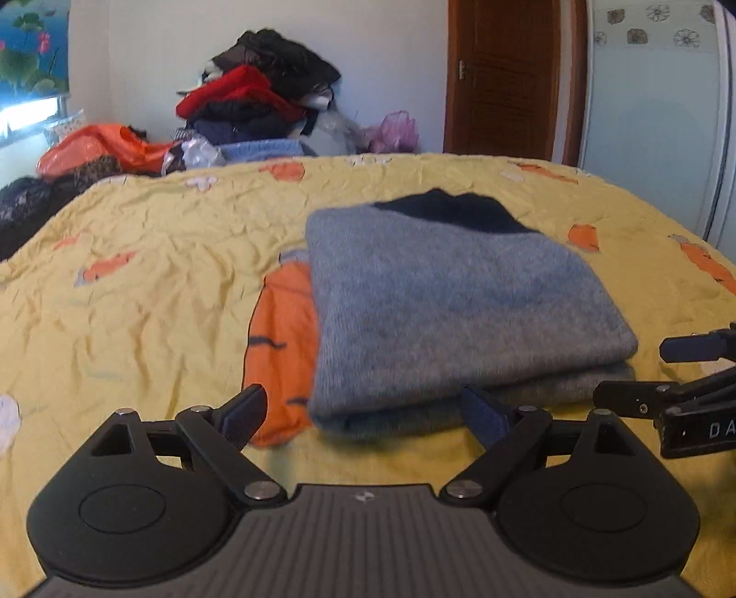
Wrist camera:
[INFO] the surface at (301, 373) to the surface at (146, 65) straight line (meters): 2.932
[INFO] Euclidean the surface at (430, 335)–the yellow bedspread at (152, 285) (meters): 0.243
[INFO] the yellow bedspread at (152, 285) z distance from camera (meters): 0.265
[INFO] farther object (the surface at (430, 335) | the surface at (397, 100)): surface at (397, 100)
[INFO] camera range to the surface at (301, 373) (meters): 0.192
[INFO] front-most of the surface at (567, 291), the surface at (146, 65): surface at (567, 291)
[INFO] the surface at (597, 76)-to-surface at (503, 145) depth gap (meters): 1.279
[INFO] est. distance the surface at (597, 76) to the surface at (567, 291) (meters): 1.465
